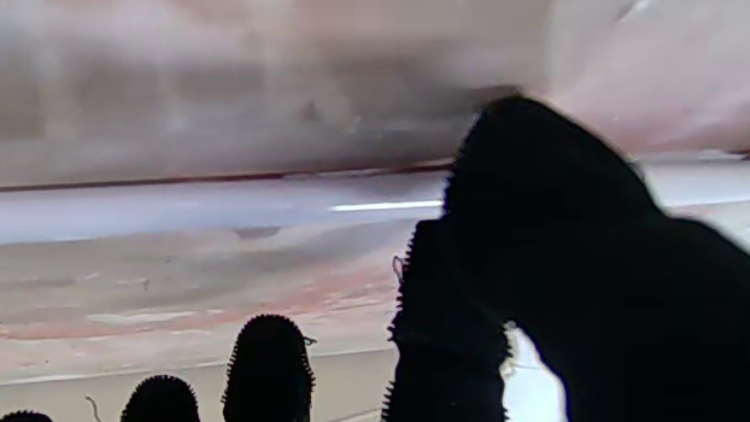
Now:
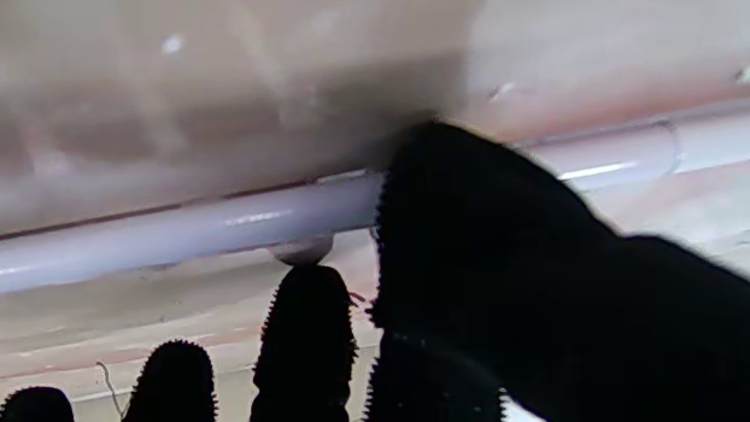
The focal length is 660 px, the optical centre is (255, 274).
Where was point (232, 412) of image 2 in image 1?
hidden
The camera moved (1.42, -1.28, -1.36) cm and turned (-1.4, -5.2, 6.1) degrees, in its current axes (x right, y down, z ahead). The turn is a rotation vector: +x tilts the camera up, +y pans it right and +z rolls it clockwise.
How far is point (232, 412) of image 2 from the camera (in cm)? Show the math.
Same point in image 1: hidden, so can't triangulate
Depth by eye ≈ 36.8 cm
